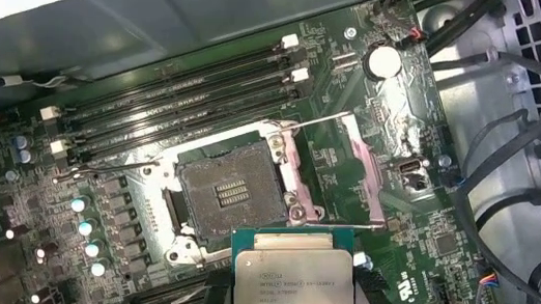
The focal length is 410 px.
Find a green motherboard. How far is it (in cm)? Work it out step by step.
Position in the image: (268, 129)
Endpoints: (27, 266), (454, 154)
Size in pixels = √((454 − 27)² + (266 − 154)²) = 441 px
True size ≈ 28.1 cm
Depth = focal length × true size / size in pixels = 410 × 28.1 / 441 = 26.1 cm
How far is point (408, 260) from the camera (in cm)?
26.3
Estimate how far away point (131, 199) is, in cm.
25.7
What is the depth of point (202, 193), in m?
0.256
